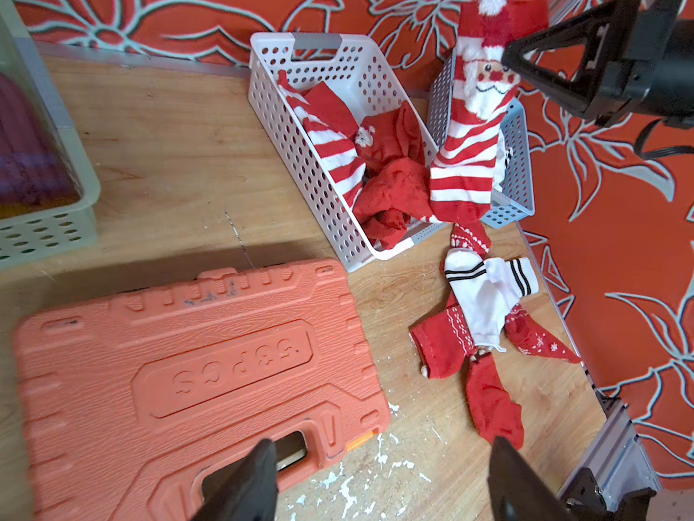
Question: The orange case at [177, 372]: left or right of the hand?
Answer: Left

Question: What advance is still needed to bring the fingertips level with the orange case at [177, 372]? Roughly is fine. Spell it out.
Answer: Thirteen centimetres

